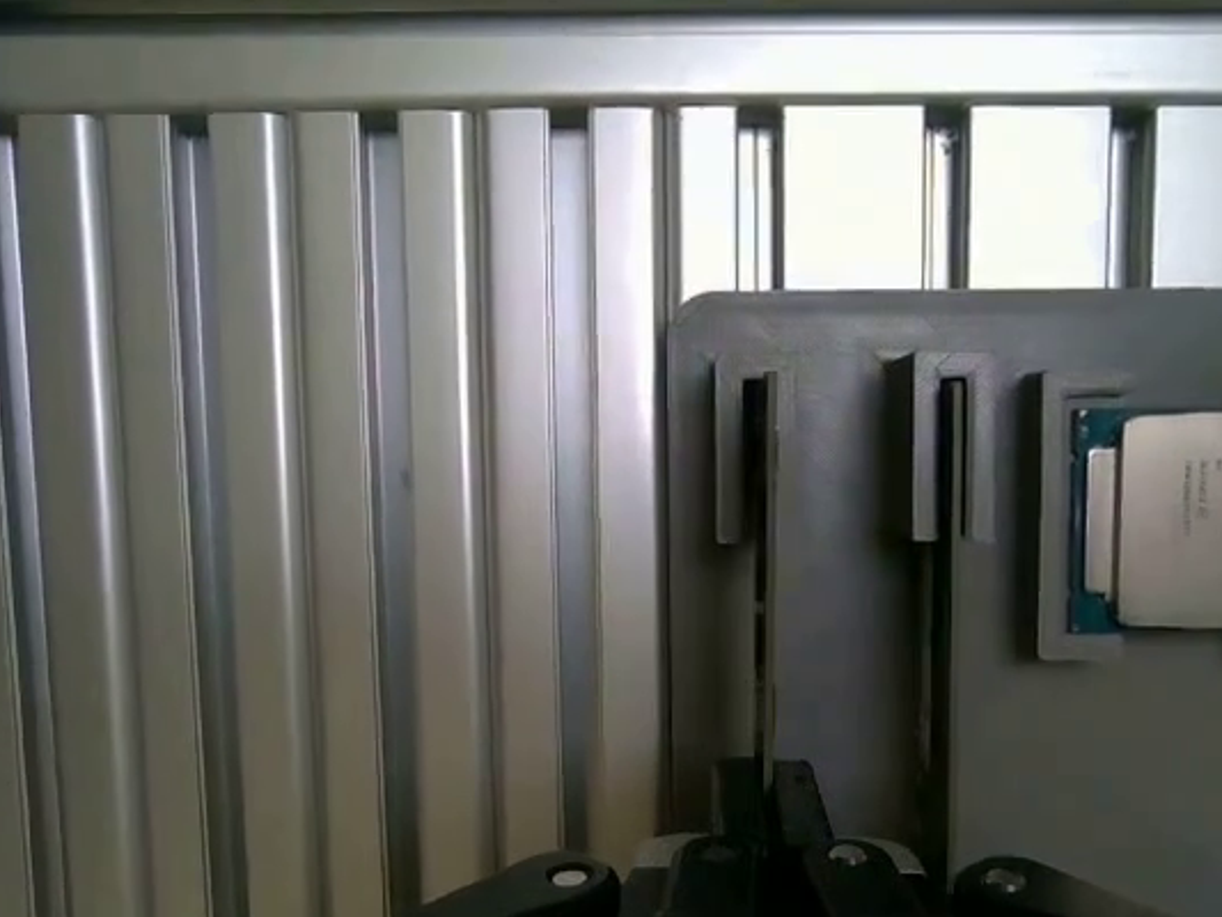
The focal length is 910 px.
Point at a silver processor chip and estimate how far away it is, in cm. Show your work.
Location: (1211, 507)
Edges: (1213, 413), (1213, 626)
Span in the image = 626 - 413 = 213 px
Real span ≈ 4.2 cm
Depth = focal length * real span / span in the image = 910 * 4.2 / 213 = 17.9 cm
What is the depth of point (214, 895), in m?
0.20
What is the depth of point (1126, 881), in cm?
19.5
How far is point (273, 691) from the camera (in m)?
0.20
